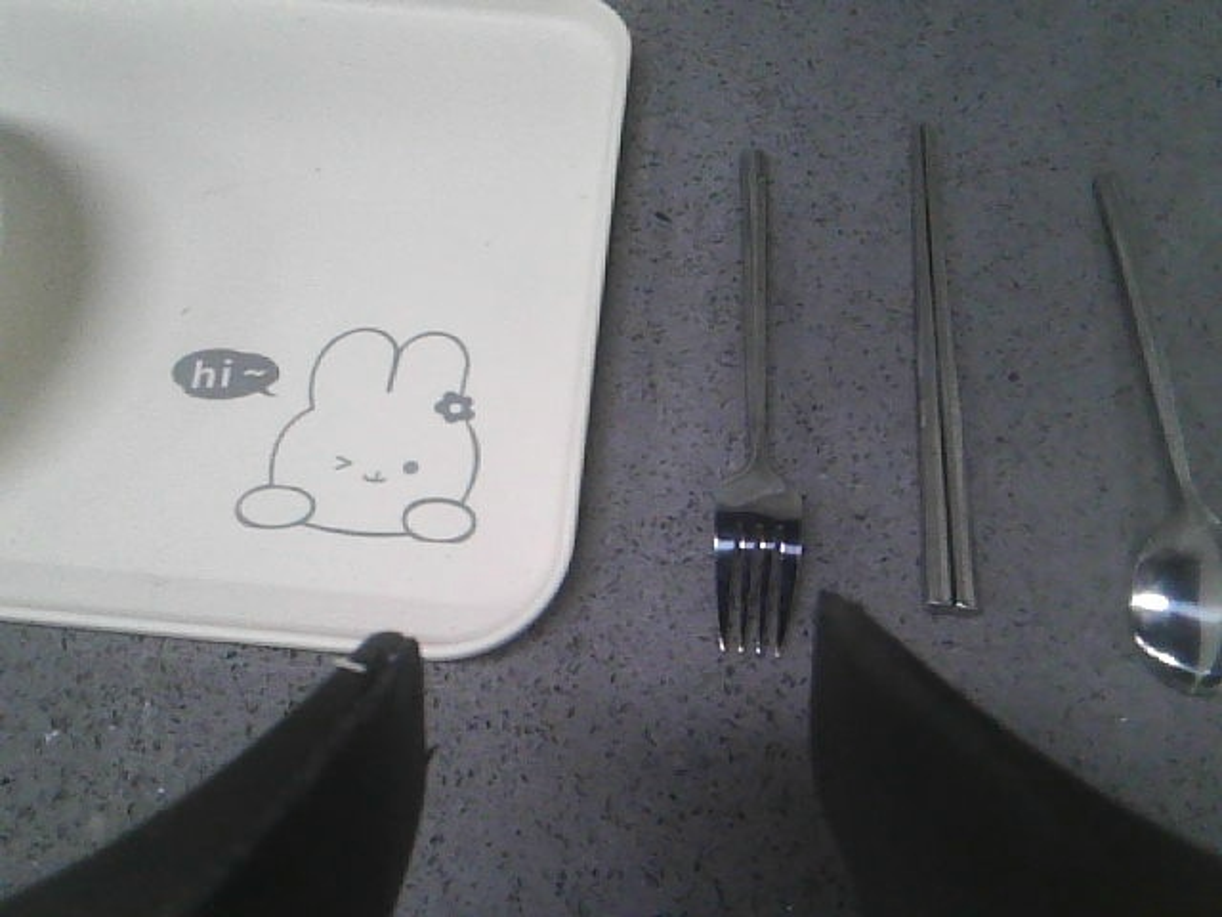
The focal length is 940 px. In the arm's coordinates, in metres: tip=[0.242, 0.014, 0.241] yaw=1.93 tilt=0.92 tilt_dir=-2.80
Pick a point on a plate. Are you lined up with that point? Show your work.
Plate: pixel (302, 243)
Spot straight below the gripper: (618, 858)
Error right in the picture ≈ -0.101 m
Error up in the picture ≈ 0.189 m
Picture right, in the arm's axes = (cos(yaw), sin(yaw)) = (cos(1.93), sin(1.93)) = (-0.352, 0.936)
Picture up, in the arm's axes = (-sin(yaw), cos(yaw)) = (-0.936, -0.352)
Move = error right · picture right + error up · picture up = -0.101 · (-0.352, 0.936) + 0.189 · (-0.936, -0.352) = (-0.141, -0.161) m
Target = tip + move = (0.242, 0.014) + (-0.141, -0.161) = (0.101, -0.147) m
Length of the move = √((-0.141)² + (-0.161)²) = 0.214 m
Lined up (within 0.02 m)? 0.214 ≥ 0.02, so no
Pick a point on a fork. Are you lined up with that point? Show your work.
Fork: pixel (757, 514)
Spot straight below the gripper: (618, 858)
Error right in the picture ≈ 0.042 m
Error up in the picture ≈ 0.088 m
Picture right, in the arm's axes = (cos(yaw), sin(yaw)) = (cos(1.93), sin(1.93)) = (-0.352, 0.936)
Picture up, in the arm's axes = (-sin(yaw), cos(yaw)) = (-0.936, -0.352)
Move = error right · picture right + error up · picture up = 0.042 · (-0.352, 0.936) + 0.088 · (-0.936, -0.352) = (-0.097, 0.008) m
Target = tip + move = (0.242, 0.014) + (-0.097, 0.008) = (0.145, 0.022) m
Length of the move = √((-0.097)² + 0.008²) = 0.097 m
Lined up (within 0.02 m)? 0.097 ≥ 0.02, so no
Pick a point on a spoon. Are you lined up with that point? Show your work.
Spoon: pixel (1177, 572)
Spot straight below the gripper: (618, 858)
Error right in the picture ≈ 0.156 m
Error up in the picture ≈ 0.072 m
Picture right, in the arm's axes = (cos(yaw), sin(yaw)) = (cos(1.93), sin(1.93)) = (-0.352, 0.936)
Picture up, in the arm's axes = (-sin(yaw), cos(yaw)) = (-0.936, -0.352)
Move = error right · picture right + error up · picture up = 0.156 · (-0.352, 0.936) + 0.072 · (-0.936, -0.352) = (-0.122, 0.121) m
Target = tip + move = (0.242, 0.014) + (-0.122, 0.121) = (0.120, 0.135) m
Length of the move = √((-0.122)² + 0.121²) = 0.172 m
Lined up (within 0.02 m)? 0.172 ≥ 0.02, so no
